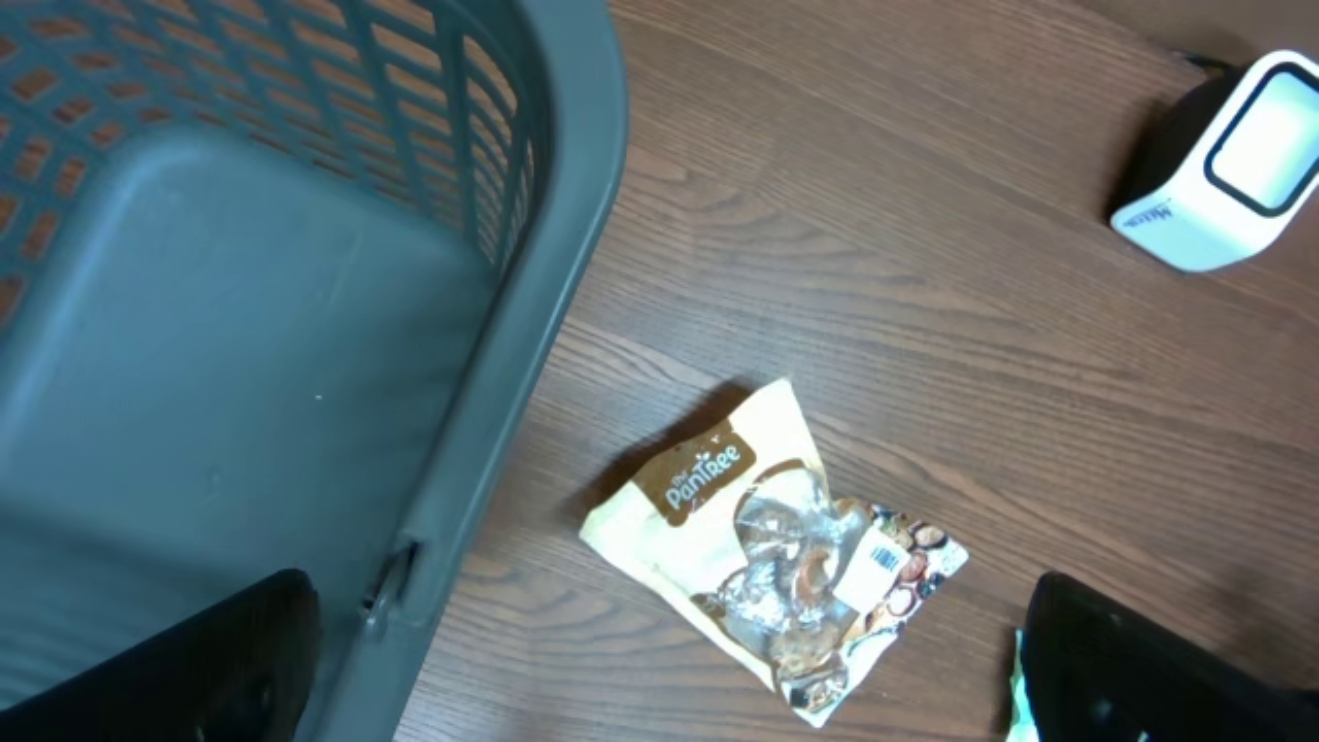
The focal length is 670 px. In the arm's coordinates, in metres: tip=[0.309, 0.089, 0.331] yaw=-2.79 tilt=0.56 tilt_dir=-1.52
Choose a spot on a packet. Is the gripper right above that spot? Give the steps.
Packet: pixel (794, 569)
Spot straight below the gripper: (563, 465)
Offset right in the picture: about 0.142 m
Offset up in the picture: about -0.063 m
Picture right, in the arm's axes = (cos(yaw), sin(yaw)) = (cos(-2.79), sin(-2.79)) = (-0.939, -0.344)
Picture up, in the arm's axes = (-sin(yaw), cos(yaw)) = (0.344, -0.939)
Move = offset right * picture right + offset up * picture up = 0.142 * (-0.939, -0.344) + (-0.063) * (0.344, -0.939) = (-0.155, 0.010) m
New position = tip + move = (0.309, 0.089) + (-0.155, 0.010) = (0.154, 0.099) m
Distance to move = sqrt((-0.155)^2 + 0.010^2) = 0.155 m
Lined up (within 0.02 m)? 0.155 >= 0.02, so no
